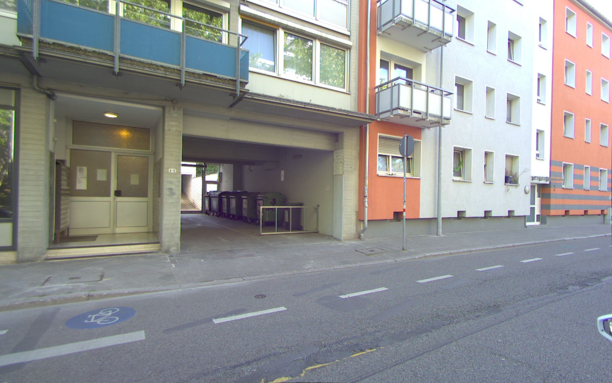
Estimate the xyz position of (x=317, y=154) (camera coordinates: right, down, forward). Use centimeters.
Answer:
(34, -140, 1160)

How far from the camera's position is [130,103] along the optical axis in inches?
287

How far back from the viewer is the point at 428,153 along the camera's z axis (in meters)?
12.0

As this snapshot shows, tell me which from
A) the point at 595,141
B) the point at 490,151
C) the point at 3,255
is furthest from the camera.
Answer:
the point at 595,141

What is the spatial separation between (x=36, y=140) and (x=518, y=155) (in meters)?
18.0

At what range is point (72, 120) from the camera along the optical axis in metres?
8.58

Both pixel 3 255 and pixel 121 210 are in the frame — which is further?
pixel 121 210

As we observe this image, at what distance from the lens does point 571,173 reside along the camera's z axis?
18.3 m

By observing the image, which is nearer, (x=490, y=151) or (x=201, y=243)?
(x=201, y=243)

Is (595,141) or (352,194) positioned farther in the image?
(595,141)

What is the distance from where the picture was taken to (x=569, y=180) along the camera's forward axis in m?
18.1

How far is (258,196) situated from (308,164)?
2.76m

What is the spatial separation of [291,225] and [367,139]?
4.34m

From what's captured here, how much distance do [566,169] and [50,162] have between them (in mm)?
23602

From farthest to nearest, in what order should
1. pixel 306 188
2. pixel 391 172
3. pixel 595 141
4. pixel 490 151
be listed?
pixel 595 141
pixel 490 151
pixel 306 188
pixel 391 172

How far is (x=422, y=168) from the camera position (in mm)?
11770

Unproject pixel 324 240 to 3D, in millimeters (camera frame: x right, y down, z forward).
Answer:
(502, 1382, 9642)

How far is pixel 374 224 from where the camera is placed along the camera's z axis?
10792 millimetres

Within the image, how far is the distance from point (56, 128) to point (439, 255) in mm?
10599

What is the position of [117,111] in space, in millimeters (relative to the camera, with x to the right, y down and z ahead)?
(-4943, -2044, 8138)

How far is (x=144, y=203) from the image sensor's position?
30.9 feet

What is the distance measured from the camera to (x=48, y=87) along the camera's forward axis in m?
6.29

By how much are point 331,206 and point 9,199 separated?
7947 mm
